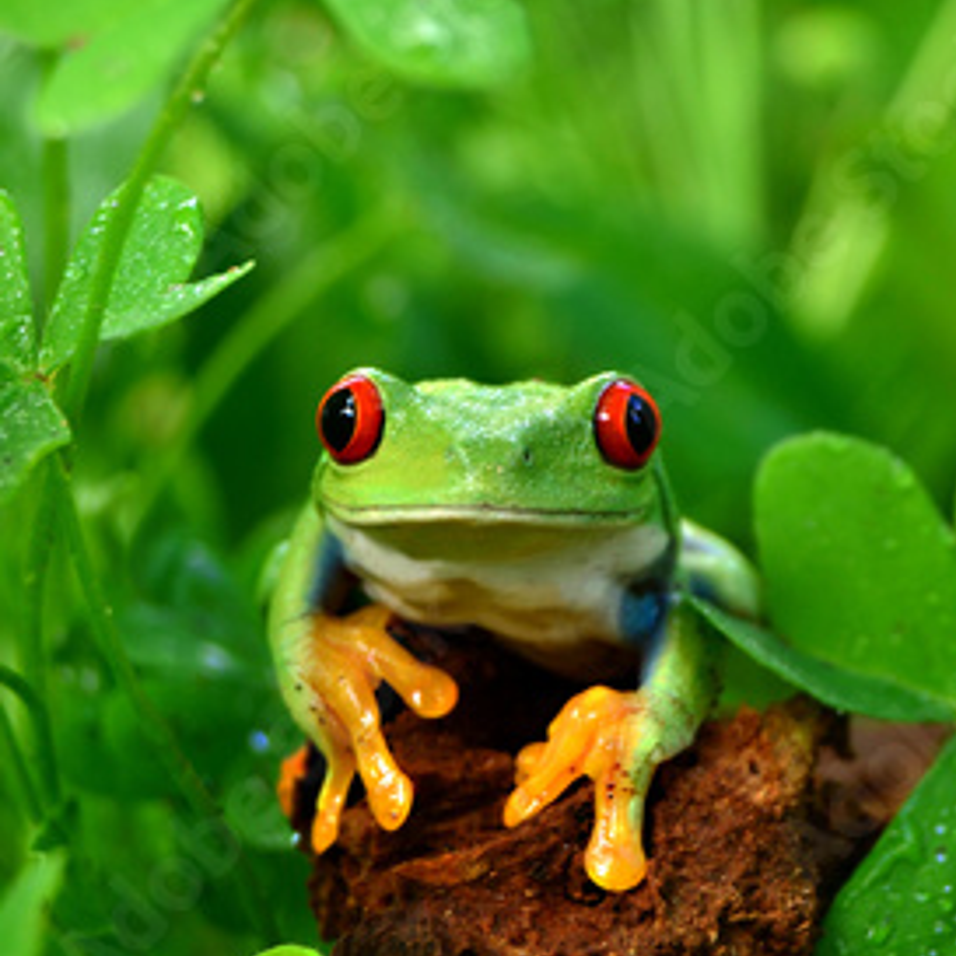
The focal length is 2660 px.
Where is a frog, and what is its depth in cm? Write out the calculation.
Location: (509, 572)
Edges: (320, 439), (691, 733)
Apparent size = sqrt((691 - 320)**2 + (733 - 439)**2) = 473 px
Real size ~ 3.0 cm
Distance from the camera = focal length * real size / apparent size = 2660 * 3.0 / 473 = 16.9 cm
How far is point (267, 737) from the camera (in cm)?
18.9
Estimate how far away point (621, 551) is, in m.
0.176
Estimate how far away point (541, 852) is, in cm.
16.0
